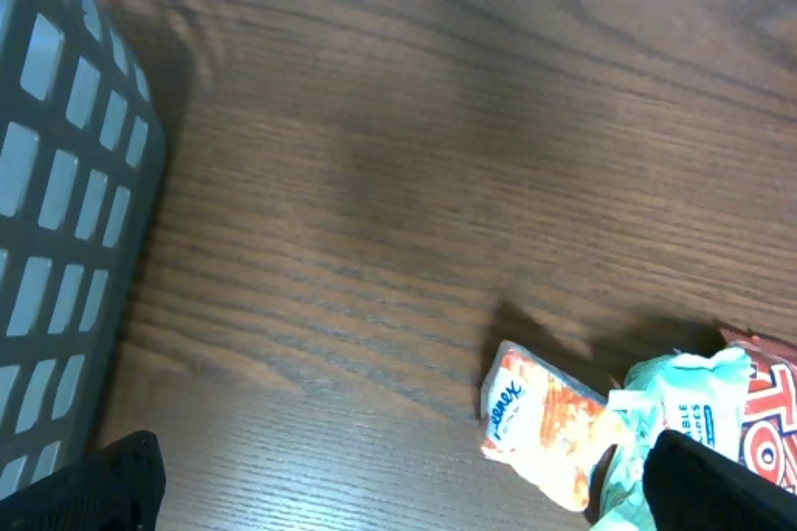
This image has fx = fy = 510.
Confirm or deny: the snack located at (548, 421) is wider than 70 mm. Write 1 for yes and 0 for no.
0
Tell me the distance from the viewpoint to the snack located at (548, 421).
Approximately 21.6 cm.
